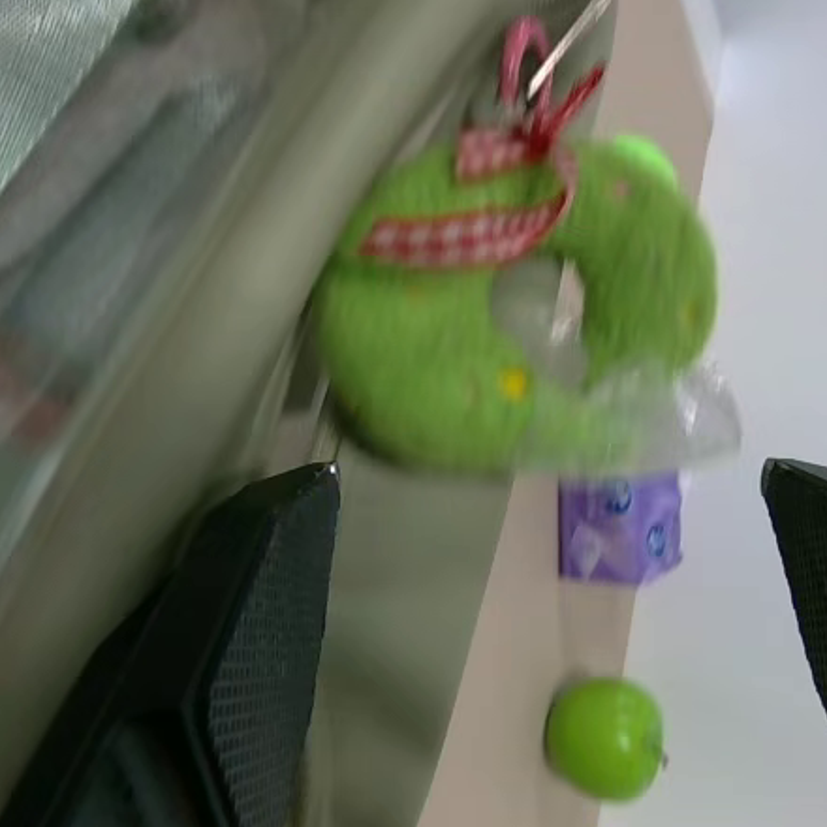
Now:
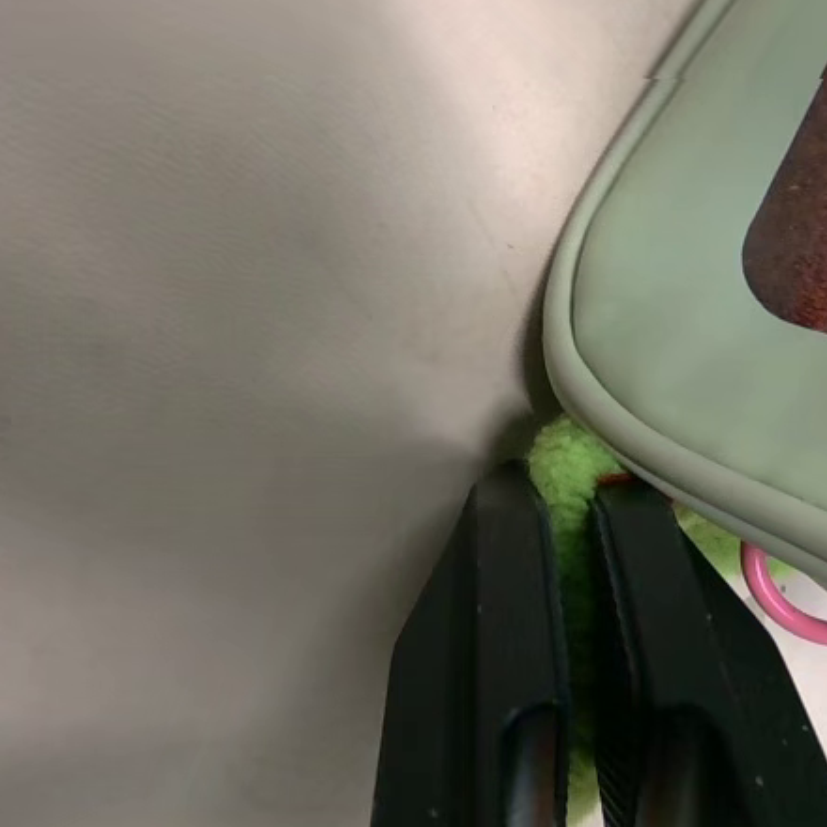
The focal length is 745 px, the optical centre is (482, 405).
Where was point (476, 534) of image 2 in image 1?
on the gripper
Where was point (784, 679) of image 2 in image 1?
on the gripper
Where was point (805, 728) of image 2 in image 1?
on the gripper
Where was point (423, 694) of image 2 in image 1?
on the gripper
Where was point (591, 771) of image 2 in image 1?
on the gripper
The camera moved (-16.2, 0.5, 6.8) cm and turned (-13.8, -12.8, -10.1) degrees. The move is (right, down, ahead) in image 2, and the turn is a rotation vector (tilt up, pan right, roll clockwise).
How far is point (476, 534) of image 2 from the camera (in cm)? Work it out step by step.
Same point in image 1: it moves with the camera, so can't triangulate
Estimated depth: about 7.4 cm
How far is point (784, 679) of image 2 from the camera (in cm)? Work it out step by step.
Same point in image 1: it moves with the camera, so can't triangulate
Estimated depth: about 6.4 cm
